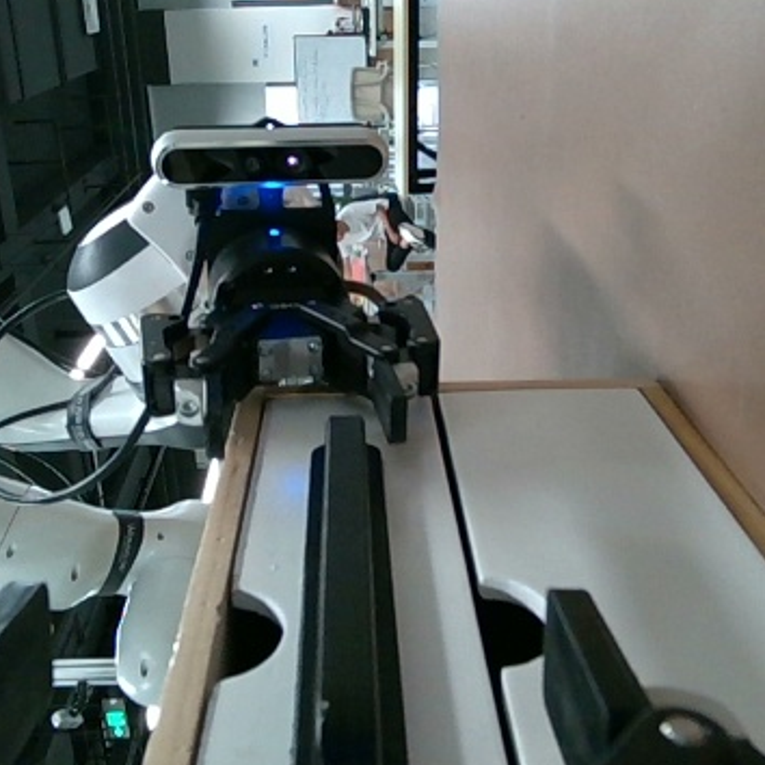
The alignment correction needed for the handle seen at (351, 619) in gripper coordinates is 0.9 cm right and 2.5 cm down.
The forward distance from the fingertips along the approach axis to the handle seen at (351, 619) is 4.1 cm.
